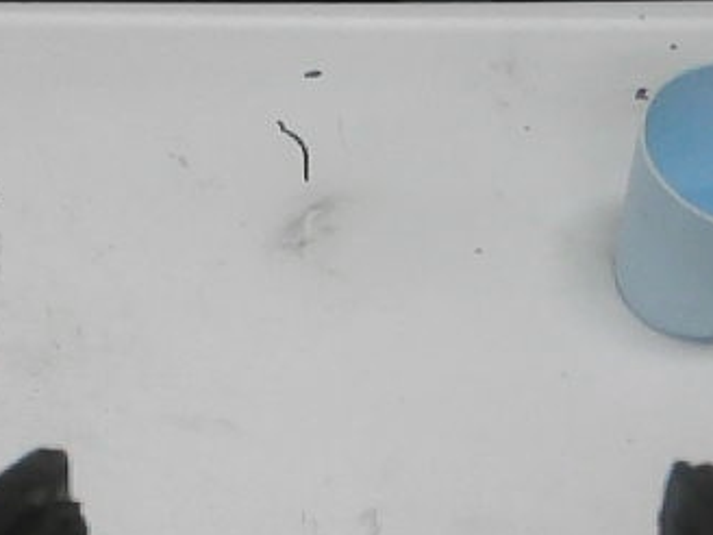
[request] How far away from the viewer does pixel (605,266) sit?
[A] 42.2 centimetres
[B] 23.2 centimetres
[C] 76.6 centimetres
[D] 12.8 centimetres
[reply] [A]
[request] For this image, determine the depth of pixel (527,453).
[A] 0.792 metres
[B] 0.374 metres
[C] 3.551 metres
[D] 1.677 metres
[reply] [B]
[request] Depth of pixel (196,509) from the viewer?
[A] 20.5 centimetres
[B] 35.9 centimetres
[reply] [B]
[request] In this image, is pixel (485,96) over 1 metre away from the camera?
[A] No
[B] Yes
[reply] [A]
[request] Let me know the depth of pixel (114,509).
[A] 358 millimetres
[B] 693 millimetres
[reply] [A]
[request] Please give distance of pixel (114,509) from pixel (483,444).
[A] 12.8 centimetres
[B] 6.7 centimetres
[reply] [A]
